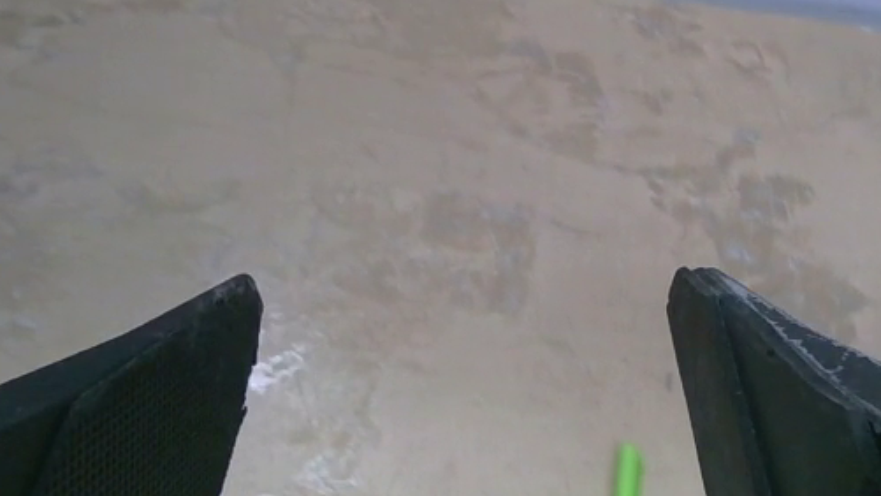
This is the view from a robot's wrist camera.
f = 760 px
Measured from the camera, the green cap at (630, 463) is 412 millimeters away.
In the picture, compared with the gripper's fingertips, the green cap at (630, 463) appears lower.
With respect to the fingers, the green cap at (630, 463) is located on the right.
